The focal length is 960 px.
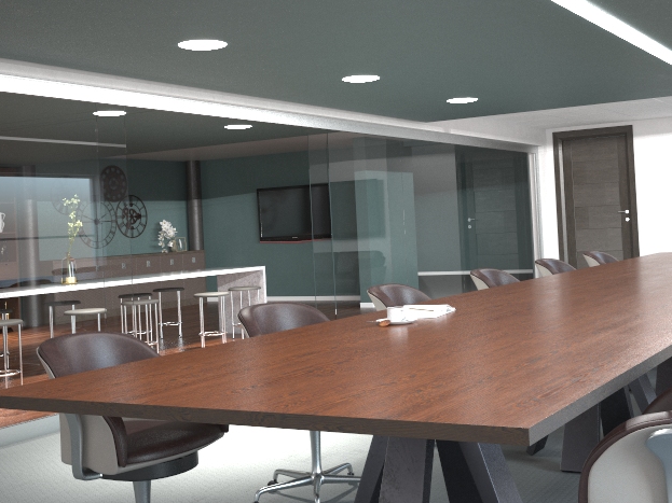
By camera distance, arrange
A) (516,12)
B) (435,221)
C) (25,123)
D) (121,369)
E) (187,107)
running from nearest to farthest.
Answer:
(121,369) < (516,12) < (25,123) < (187,107) < (435,221)

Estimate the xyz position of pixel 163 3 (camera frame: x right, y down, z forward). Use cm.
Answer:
(-72, -104, 403)

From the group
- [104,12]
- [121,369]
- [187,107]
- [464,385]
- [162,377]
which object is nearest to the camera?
[464,385]

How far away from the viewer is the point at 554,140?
1210 centimetres

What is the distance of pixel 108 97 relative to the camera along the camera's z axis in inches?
230

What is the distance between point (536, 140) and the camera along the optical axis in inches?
467

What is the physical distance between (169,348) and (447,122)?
3533 millimetres

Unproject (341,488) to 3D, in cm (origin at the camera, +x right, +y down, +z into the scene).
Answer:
(2, 96, 392)

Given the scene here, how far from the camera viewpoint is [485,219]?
10.7m

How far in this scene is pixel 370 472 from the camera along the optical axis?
284 cm

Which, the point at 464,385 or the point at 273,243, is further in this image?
the point at 273,243

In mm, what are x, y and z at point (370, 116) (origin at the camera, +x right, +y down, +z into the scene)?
(304, -1187, 8372)

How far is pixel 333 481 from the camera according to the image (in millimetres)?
3730

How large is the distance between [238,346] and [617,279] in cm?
268

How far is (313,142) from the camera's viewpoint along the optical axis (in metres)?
7.78

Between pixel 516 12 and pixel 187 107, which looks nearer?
pixel 516 12

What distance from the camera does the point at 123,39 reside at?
186 inches

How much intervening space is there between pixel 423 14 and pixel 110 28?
1.45 meters

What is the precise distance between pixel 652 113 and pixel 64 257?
7.56m

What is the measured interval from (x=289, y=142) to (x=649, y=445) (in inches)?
438

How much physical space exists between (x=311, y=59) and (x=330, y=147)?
2491 mm

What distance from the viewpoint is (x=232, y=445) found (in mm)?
4844

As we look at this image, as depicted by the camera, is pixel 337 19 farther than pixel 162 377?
Yes
